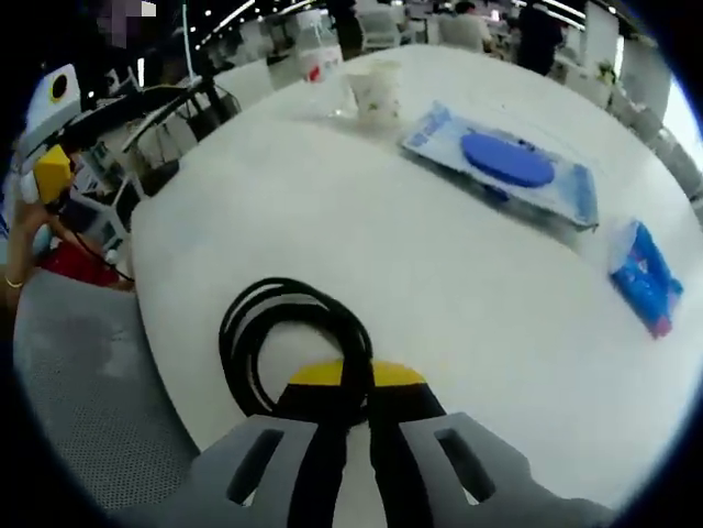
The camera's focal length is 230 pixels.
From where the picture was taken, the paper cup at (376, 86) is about 0.201 m away.
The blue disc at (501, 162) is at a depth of 0.180 m.
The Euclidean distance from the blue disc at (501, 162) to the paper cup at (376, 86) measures 0.153 m.
